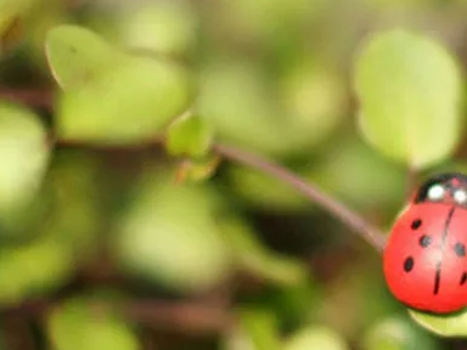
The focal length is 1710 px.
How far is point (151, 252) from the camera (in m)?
0.212
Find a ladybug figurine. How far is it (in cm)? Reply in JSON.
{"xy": [439, 247], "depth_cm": 15.5}
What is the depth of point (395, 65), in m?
0.172
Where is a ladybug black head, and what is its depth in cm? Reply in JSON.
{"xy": [451, 190], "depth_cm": 16.3}
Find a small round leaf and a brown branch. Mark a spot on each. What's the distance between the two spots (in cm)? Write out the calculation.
Small round leaf: pixel (409, 97), depth ≈ 17.2 cm
Brown branch: pixel (307, 192), depth ≈ 16.5 cm
Offset in the image plane ≈ 1.4 cm
Depth offset = 17.2 − 16.5 = 0.7 cm
Distance = √(offset in the image plane² + depth offset²) = √(1.4² + 0.7²) = 1.6 cm
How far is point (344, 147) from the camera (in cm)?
22.2
